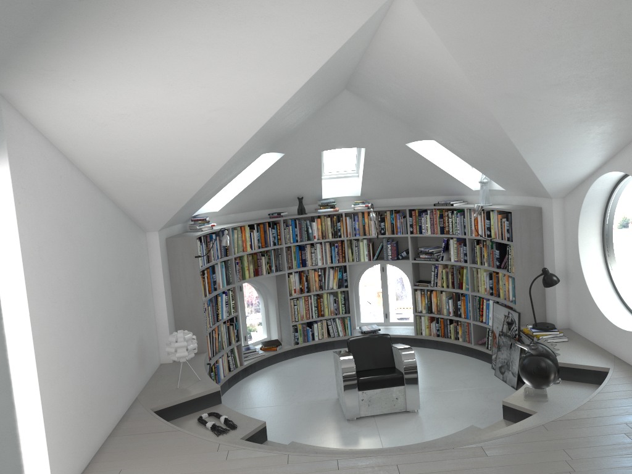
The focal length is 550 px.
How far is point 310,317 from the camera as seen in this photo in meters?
8.07

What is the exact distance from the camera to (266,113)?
147 inches

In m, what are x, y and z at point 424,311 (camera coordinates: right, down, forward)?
(1.57, 1.31, 7.87)

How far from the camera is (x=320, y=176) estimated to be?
7.62m

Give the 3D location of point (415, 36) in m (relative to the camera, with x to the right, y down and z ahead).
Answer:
(0.59, -1.10, 3.26)

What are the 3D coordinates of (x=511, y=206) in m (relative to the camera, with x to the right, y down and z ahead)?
(2.40, -0.17, 6.69)

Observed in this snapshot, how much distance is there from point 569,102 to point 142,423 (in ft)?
13.9

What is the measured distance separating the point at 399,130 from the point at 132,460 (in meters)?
4.44

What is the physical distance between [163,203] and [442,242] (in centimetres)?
428

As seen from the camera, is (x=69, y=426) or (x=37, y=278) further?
(x=69, y=426)

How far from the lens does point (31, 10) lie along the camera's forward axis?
262cm

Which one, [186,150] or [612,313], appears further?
[612,313]

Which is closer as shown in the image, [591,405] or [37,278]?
[37,278]

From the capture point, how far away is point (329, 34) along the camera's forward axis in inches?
117

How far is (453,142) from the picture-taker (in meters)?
5.85

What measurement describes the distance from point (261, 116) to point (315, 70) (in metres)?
0.63

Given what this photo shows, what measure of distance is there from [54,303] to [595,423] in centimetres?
394

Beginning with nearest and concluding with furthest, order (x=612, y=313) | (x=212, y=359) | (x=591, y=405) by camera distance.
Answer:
(x=591, y=405), (x=612, y=313), (x=212, y=359)

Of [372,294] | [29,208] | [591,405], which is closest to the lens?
[29,208]

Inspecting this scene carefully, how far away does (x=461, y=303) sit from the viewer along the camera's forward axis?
24.6 feet

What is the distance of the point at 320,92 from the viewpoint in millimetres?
4525

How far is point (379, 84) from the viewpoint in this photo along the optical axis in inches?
196

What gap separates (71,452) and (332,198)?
5225 mm
